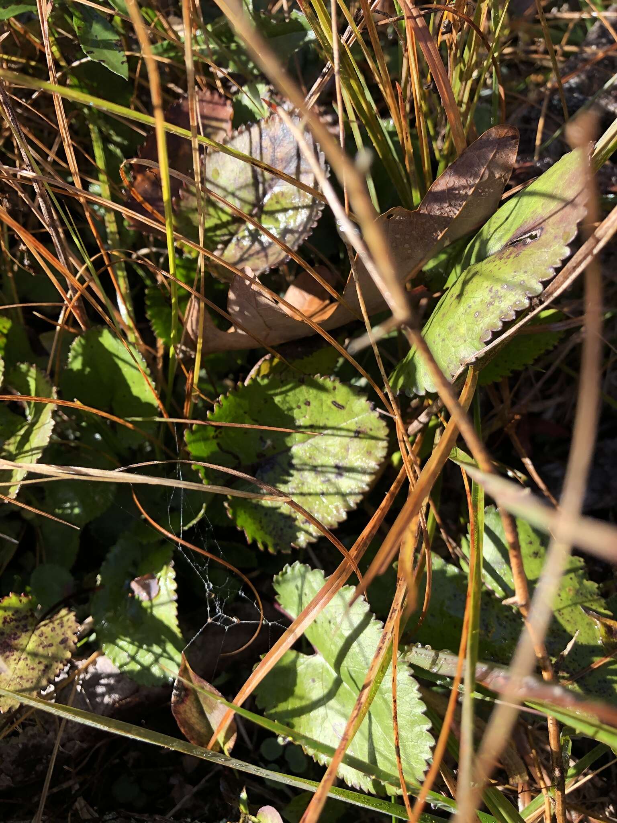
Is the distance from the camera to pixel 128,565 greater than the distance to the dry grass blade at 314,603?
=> Yes
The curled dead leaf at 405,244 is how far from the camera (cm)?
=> 19.0 centimetres
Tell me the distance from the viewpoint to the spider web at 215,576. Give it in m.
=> 0.214 metres
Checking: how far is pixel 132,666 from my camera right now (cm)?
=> 19.7 centimetres
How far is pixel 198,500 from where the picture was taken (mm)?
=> 213 millimetres
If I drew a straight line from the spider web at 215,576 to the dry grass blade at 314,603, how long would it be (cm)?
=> 4.3 centimetres
